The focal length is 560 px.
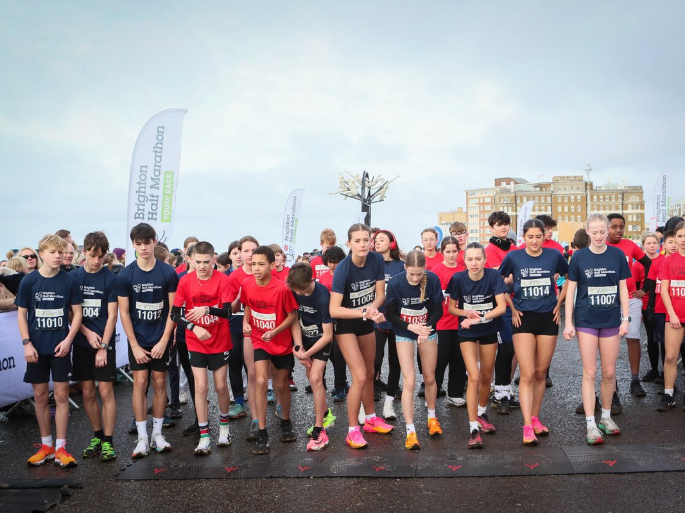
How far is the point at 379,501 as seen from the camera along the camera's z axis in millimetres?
4037

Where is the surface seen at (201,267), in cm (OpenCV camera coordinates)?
(-138, 11, 543)

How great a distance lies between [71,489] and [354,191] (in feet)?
114

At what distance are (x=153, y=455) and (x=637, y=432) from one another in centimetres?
471

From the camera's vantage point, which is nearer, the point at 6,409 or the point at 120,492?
the point at 120,492

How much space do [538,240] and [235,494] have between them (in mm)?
3568

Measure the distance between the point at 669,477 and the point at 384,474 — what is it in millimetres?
2172

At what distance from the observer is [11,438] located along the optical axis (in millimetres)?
6148

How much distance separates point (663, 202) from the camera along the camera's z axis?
2086 centimetres

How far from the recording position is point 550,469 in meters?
4.48

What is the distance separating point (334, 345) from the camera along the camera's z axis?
24.7 feet

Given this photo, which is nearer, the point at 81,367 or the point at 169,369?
the point at 81,367

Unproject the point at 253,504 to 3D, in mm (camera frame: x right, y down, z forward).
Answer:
(-652, 1818, 4062)

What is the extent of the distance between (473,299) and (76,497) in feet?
12.9

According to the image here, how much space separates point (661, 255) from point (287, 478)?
571 centimetres

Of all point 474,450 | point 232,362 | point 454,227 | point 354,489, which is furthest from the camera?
point 454,227

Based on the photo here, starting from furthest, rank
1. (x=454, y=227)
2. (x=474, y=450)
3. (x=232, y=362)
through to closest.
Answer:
(x=454, y=227) → (x=232, y=362) → (x=474, y=450)

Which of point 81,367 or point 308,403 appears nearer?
point 81,367

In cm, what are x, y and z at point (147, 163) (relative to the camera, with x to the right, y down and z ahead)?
(-343, -163, 981)

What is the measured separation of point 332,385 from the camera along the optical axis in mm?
8243

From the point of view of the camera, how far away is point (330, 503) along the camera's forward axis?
4.04m

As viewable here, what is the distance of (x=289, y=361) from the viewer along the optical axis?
18.1 feet

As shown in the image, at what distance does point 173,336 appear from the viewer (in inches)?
237
